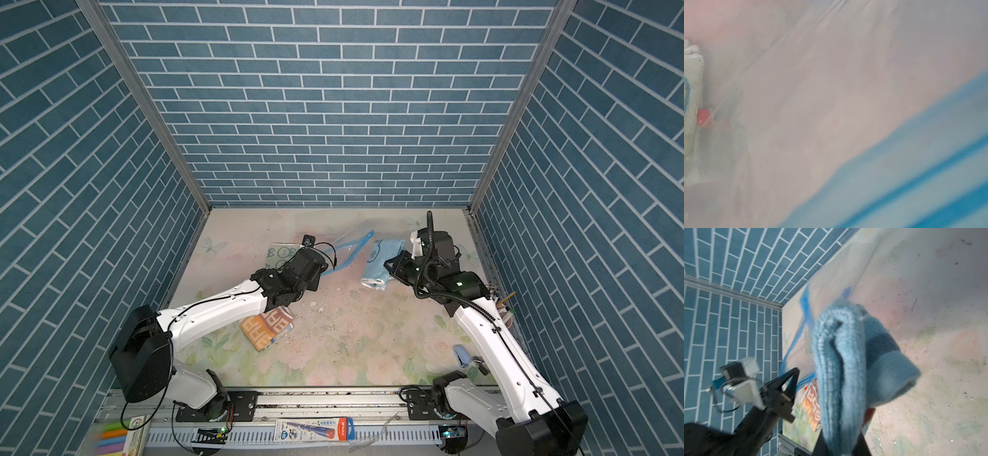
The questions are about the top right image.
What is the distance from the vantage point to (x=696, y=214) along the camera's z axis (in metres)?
0.234

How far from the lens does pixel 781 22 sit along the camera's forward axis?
291 millimetres

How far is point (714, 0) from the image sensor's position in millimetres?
292

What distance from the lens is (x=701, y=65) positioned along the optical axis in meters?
0.254
